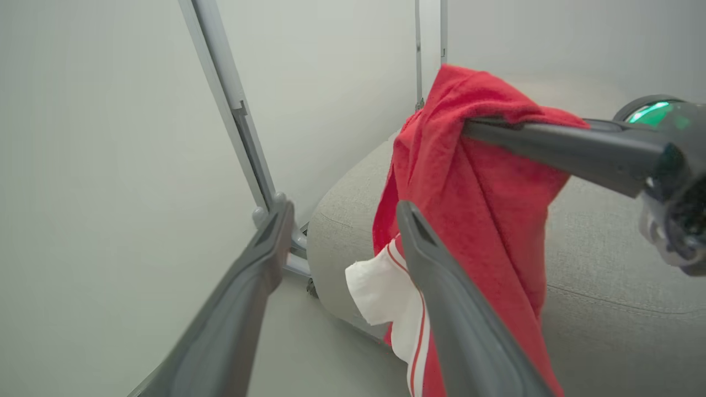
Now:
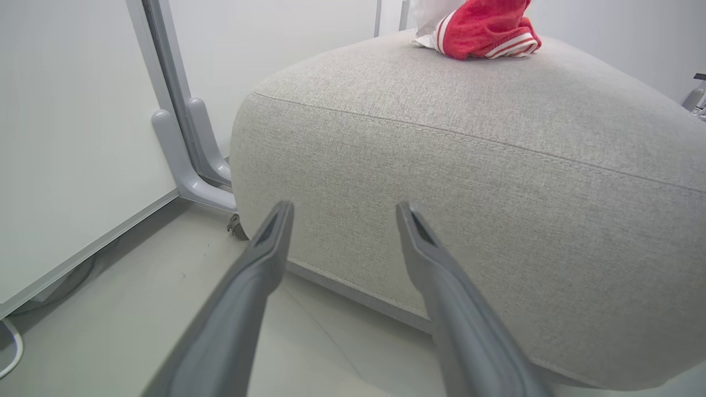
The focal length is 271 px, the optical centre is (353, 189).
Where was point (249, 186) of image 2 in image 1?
[320, 274]
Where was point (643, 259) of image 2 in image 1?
[589, 352]
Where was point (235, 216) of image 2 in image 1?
[310, 280]
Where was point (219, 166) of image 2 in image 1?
[298, 238]
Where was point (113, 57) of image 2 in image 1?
[229, 182]
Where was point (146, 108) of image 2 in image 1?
[247, 208]
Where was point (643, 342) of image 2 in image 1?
out of view
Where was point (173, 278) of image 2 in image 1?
[271, 330]
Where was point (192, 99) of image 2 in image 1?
[276, 193]
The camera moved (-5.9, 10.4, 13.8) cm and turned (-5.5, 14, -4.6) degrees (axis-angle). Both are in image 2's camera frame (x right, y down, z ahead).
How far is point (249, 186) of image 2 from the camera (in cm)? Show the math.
In image 1: (320, 274)
Lens distortion: small
With the camera's turn undone = (320, 274) rotated by (5.5, -14, 4.6) degrees = (245, 245)
Disparity in y = 245 - 186 = 59 px
Pixels from centre = 245 - 189 = 56 px
Depth = (focal length * move down - pixels from centre * move ahead) / disparity = (271 * 10.4 - 56 * 13.8) / 59 = (2818.4 - 772.8) / 59 = 2045.6 / 59 = 34.7 cm
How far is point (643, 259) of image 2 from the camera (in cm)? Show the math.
In image 1: (589, 352)
Lens distortion: too large to triangulate
Depth by eye ~ 18.9 cm
